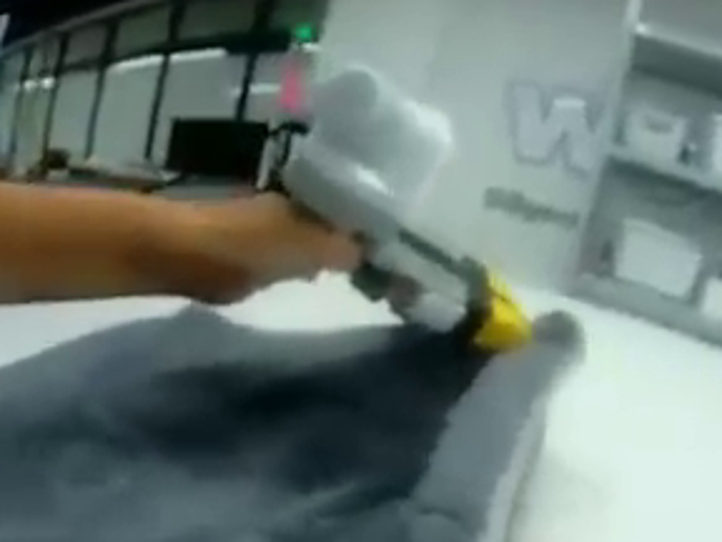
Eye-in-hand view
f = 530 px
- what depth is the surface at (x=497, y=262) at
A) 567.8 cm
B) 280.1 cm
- B)
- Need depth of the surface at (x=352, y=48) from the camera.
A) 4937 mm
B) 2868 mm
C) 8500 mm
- B)
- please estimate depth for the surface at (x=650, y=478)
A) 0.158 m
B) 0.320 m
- B)
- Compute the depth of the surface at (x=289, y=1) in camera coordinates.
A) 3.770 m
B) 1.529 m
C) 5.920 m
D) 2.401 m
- A)
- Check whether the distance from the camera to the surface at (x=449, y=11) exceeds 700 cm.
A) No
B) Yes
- A)
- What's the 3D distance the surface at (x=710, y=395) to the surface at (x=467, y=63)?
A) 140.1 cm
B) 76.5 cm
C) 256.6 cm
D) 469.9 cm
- C)
